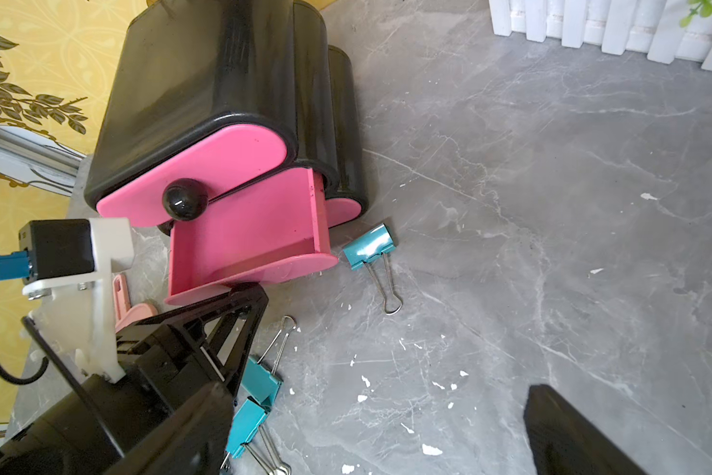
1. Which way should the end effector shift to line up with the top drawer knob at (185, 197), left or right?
left
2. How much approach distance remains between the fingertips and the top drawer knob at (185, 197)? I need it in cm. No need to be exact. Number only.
16
